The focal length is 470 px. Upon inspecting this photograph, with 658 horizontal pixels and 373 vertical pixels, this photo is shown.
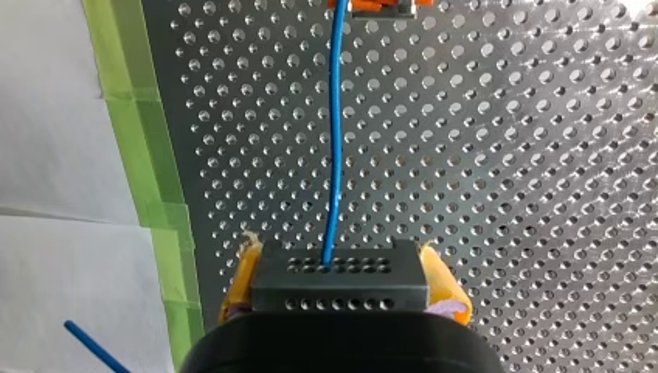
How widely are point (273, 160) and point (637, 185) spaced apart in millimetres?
278

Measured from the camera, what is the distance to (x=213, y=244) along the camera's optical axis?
434 millimetres

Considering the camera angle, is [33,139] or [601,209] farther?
[33,139]

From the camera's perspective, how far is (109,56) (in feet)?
1.24

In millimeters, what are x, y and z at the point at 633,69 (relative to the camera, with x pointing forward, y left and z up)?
(315, -204, 88)

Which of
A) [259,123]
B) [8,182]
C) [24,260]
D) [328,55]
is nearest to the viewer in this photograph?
[328,55]

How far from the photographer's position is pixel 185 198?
0.42 meters

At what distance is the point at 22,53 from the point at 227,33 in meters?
0.18

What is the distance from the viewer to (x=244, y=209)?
1.355ft

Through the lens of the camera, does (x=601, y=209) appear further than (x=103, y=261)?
No

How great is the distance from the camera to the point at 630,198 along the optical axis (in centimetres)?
35.2

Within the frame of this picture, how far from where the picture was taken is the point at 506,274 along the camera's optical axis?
1.296 ft

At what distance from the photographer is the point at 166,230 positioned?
0.44 metres

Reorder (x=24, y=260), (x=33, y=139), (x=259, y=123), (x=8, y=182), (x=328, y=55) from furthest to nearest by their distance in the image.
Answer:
(x=24, y=260)
(x=8, y=182)
(x=33, y=139)
(x=259, y=123)
(x=328, y=55)

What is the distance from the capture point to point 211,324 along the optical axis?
475 mm

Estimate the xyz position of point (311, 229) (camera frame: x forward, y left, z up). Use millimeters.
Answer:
(411, 18, -26)

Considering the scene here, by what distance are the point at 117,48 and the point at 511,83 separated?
30.3 centimetres

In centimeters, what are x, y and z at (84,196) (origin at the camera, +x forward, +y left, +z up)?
(43.9, 23.1, 0.3)

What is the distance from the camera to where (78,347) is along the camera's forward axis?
0.55 metres

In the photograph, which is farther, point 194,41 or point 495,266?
point 495,266

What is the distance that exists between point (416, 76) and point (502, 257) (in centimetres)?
16.6

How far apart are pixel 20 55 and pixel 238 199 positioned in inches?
8.50

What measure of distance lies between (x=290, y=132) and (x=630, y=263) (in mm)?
289
